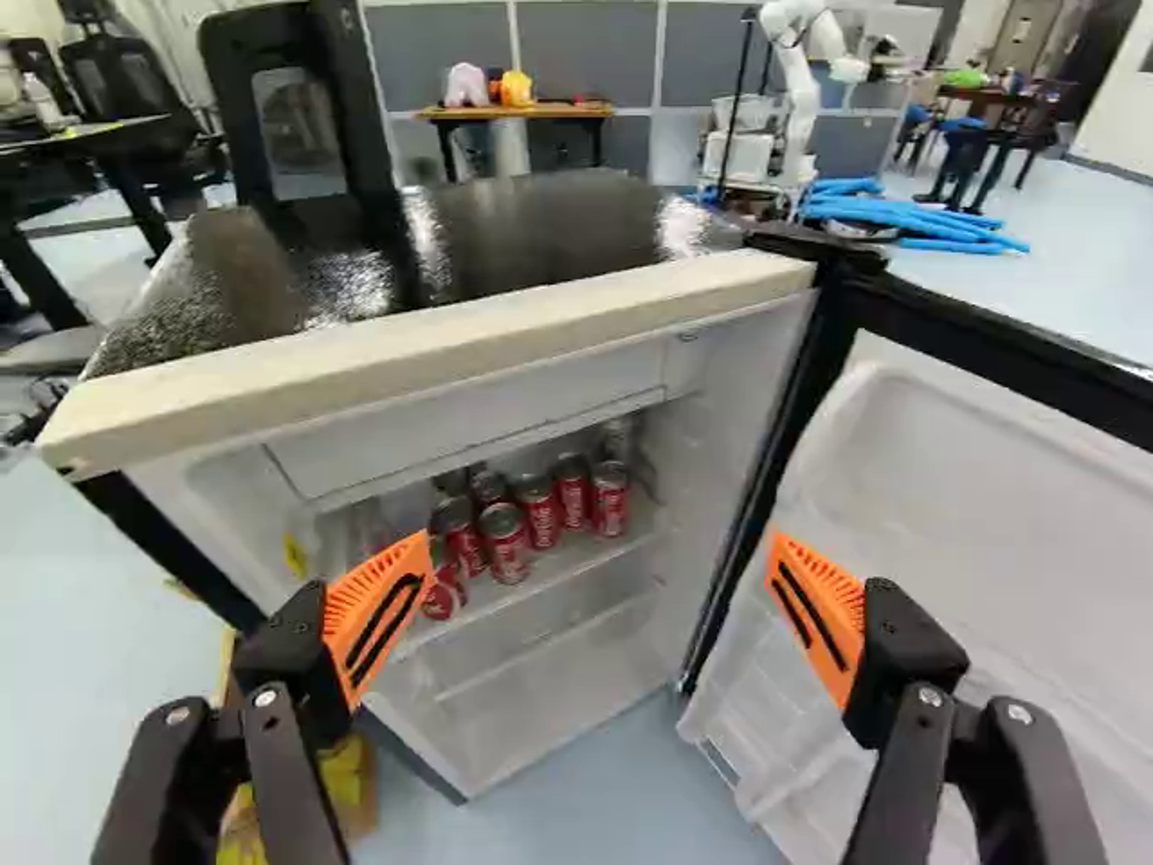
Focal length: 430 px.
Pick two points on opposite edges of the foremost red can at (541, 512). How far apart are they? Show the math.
Real size ≈ 10.6 cm
Opposite edges: (530, 474), (551, 547)
Apparent size = √((551 − 530)² + (547 − 474)²) = 76 px
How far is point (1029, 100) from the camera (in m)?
3.548
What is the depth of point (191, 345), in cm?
21.2
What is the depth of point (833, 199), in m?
2.704
